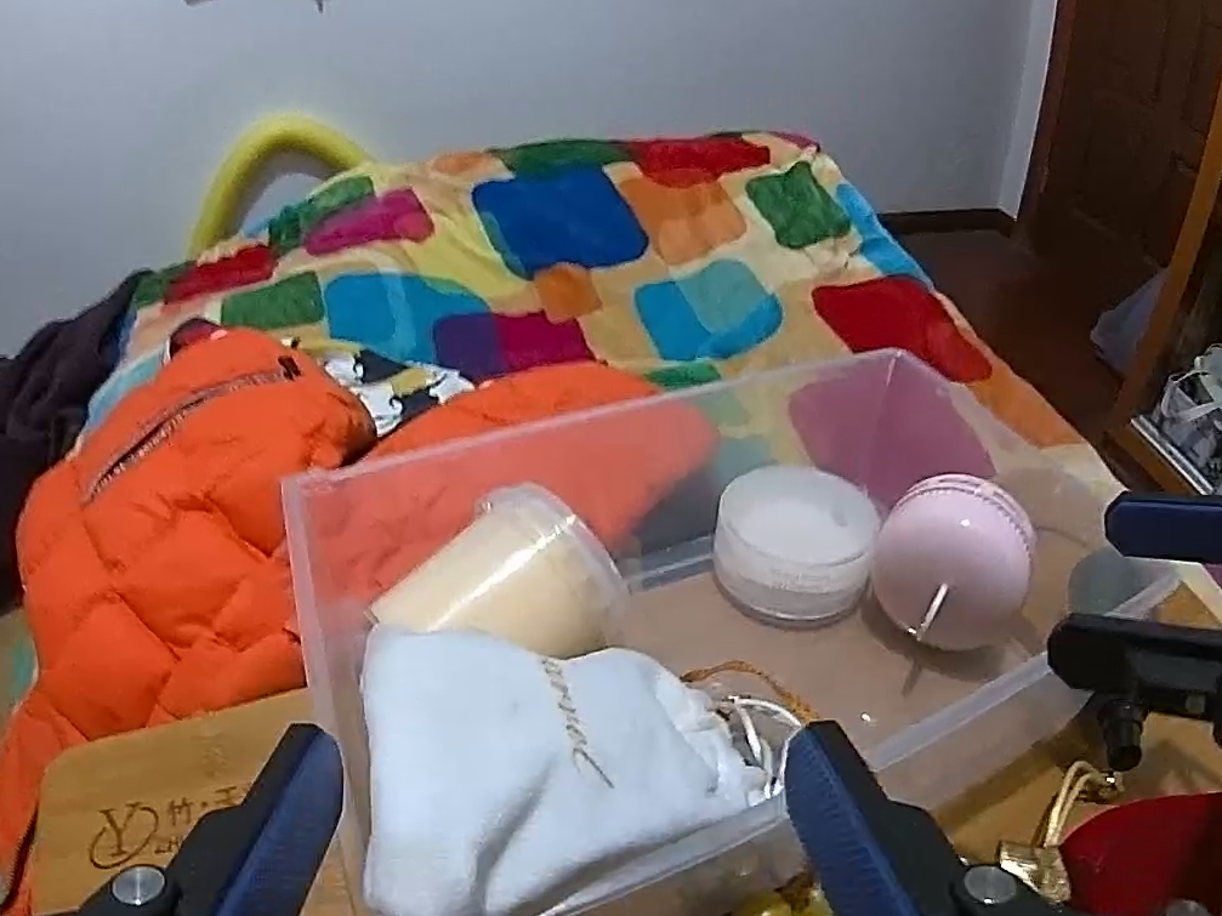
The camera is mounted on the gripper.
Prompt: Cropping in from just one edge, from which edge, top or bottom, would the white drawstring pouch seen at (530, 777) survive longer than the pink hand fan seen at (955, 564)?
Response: Top.

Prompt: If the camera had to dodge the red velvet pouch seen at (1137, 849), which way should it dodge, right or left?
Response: Left.

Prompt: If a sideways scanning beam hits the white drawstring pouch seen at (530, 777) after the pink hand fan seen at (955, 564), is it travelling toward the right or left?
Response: Left.

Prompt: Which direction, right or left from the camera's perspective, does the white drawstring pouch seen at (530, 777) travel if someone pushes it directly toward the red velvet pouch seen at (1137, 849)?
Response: Right.

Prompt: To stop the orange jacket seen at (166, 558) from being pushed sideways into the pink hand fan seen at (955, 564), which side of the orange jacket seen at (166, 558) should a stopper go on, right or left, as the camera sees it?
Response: Right.

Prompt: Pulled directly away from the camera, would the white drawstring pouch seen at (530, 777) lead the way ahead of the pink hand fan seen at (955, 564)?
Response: No.

